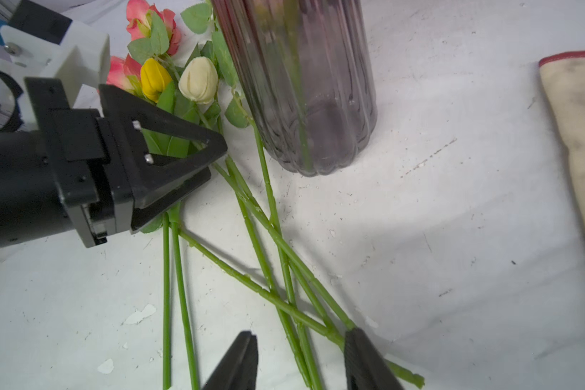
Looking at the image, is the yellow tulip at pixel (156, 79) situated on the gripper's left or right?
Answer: Left.
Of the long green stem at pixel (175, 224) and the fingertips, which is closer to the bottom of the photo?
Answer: The fingertips.
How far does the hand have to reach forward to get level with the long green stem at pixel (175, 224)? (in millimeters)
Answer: 137 millimeters.
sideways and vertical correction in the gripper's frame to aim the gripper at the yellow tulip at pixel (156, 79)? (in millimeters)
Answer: 168 millimeters left, then 87 millimeters up.
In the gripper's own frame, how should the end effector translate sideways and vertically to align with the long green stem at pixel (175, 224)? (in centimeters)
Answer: 12.1 centimeters left, then 3.1 centimeters down.
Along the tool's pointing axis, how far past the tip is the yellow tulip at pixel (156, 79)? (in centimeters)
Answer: 24.7 centimeters.
